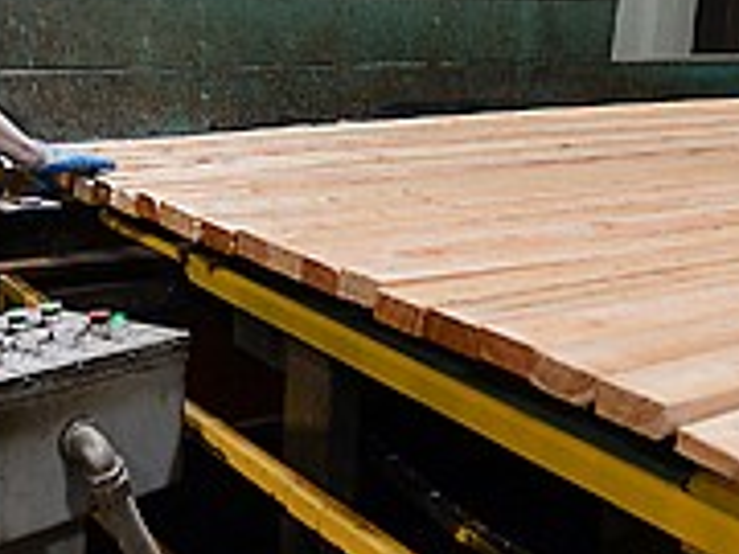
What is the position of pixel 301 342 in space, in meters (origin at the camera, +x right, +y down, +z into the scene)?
(-0.12, 0.11, 2.05)

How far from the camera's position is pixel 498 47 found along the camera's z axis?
4.42 metres

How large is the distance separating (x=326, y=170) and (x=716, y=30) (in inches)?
191

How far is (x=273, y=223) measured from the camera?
1997 millimetres

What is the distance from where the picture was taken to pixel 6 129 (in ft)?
7.70

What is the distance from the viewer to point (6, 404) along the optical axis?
179 centimetres

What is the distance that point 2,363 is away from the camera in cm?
185

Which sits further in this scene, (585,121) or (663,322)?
(585,121)

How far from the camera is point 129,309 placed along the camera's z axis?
9.76ft

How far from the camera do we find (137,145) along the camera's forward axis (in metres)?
2.85

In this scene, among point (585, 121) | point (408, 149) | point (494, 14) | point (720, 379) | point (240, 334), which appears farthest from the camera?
point (494, 14)

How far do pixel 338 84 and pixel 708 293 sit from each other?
2406 millimetres

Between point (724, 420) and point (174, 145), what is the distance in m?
1.86

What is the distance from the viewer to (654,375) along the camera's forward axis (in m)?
1.33

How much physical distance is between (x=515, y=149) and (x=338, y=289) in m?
1.30

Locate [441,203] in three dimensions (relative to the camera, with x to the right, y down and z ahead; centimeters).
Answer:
(13, -14, 223)

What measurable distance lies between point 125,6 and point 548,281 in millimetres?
2038

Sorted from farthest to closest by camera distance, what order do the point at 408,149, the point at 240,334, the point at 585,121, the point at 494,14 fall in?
the point at 494,14 → the point at 585,121 → the point at 408,149 → the point at 240,334

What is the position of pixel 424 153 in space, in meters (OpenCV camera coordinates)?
(0.12, -0.28, 2.80)

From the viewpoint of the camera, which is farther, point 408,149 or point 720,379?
point 408,149

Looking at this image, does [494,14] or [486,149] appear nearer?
[486,149]

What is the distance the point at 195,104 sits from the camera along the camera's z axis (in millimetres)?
3536

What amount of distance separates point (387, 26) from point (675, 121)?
40.4 inches
